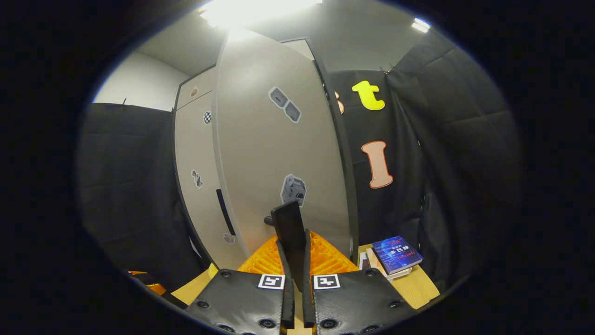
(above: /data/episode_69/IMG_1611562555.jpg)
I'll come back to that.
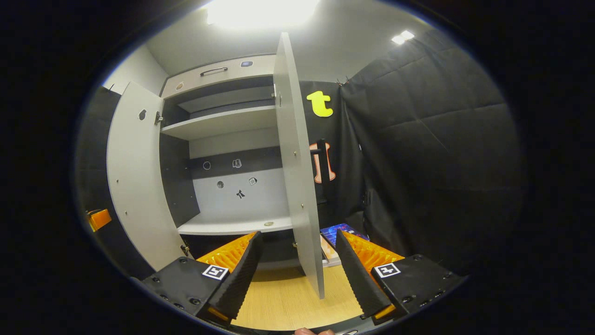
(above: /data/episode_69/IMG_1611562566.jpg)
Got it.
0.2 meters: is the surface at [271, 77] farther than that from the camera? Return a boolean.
true

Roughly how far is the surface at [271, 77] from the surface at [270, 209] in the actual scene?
0.656 meters

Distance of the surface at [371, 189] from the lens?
1.036 meters

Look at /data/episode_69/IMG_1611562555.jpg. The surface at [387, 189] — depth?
0.832 meters

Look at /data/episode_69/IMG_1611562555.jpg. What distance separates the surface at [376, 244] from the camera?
0.624 meters

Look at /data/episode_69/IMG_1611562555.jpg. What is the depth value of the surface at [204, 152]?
0.350 meters

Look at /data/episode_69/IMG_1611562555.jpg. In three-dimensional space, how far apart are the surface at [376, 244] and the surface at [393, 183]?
0.447 meters

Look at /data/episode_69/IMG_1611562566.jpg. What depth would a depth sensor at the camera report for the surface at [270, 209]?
0.709 meters

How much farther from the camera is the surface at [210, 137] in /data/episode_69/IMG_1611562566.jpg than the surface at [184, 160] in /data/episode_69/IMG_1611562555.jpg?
0.254 meters

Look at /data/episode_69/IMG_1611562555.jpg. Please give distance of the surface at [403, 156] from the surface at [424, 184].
0.263 meters

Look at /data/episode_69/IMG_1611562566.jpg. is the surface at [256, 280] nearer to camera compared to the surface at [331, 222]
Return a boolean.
true

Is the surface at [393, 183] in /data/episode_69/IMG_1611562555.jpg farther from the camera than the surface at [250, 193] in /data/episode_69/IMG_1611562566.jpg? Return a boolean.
true

